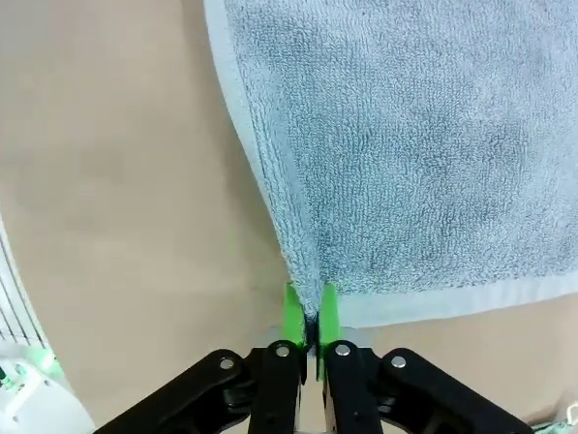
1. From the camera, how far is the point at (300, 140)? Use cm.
~13.7 cm
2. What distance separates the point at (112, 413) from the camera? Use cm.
~20.3 cm
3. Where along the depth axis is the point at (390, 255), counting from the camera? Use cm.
~15.2 cm
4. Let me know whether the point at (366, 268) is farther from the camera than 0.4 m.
No
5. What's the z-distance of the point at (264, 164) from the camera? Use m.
~0.134 m
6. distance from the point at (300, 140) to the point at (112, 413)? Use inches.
~8.9 in
